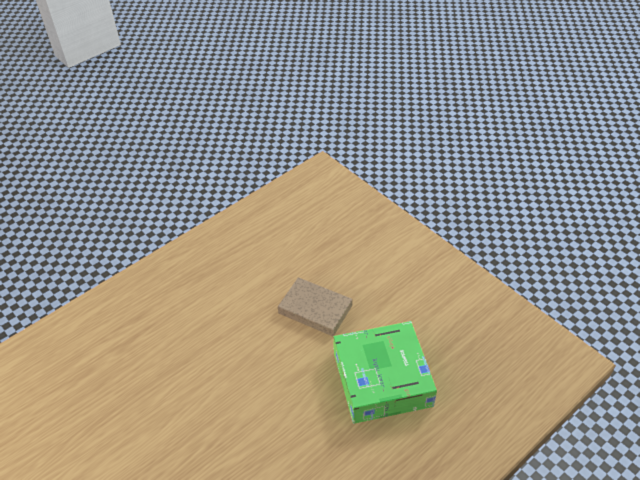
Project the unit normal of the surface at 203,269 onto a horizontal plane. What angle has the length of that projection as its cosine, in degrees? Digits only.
90
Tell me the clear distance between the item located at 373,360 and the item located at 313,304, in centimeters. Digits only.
2.2
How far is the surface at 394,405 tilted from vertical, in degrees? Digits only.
0
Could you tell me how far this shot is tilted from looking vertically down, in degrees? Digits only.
42
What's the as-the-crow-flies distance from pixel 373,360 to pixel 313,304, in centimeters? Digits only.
11.7
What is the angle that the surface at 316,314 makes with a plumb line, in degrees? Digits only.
90
